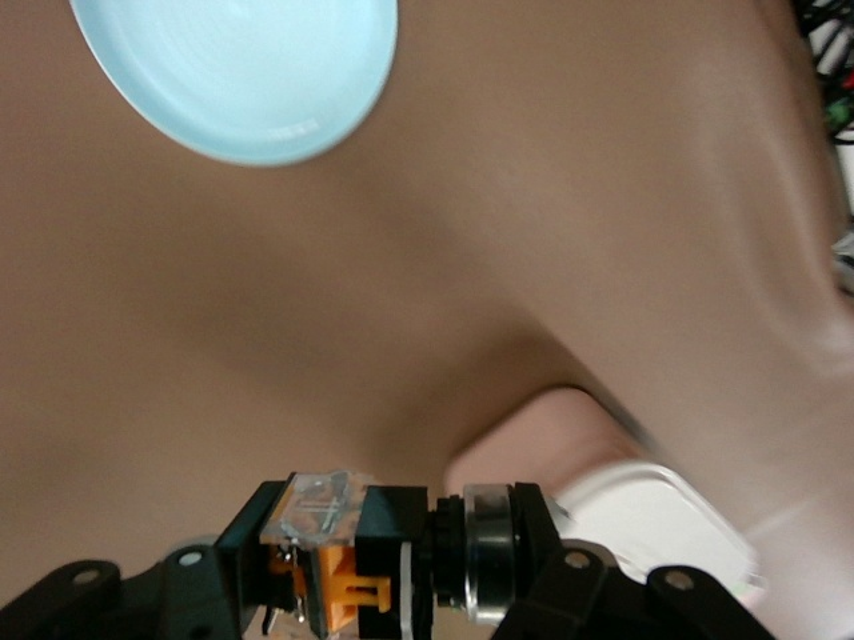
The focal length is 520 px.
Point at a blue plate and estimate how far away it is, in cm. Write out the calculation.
Pixel: (234, 68)
Opposite edges: (112, 83), (384, 83)
Size in the image = 384 - 112 = 272 px
True size ≈ 16.9 cm
Distance = focal length × true size / size in the image = 520 × 16.9 / 272 = 32.3 cm
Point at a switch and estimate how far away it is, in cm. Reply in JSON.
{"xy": [380, 552], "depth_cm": 12.3}
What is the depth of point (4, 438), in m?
0.451
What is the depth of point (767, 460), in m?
0.718
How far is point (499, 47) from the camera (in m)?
0.364
